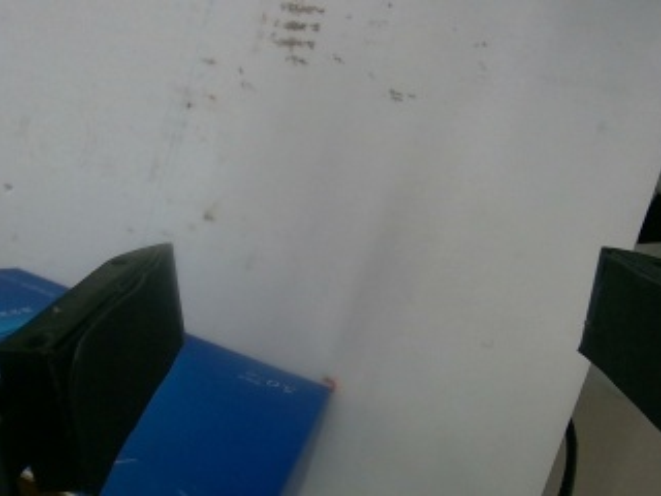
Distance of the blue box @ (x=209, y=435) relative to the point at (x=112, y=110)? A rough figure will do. ~23 centimeters
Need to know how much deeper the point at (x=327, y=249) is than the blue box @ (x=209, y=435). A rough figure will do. ~8 centimeters
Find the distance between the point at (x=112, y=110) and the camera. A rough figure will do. ~31 centimeters
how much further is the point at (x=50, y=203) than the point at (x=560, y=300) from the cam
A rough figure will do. ~5 centimeters
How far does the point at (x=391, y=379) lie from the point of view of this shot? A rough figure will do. ~28 centimeters
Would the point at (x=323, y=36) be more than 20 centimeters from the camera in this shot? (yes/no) Yes
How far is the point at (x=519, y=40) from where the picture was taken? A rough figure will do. ~27 centimeters
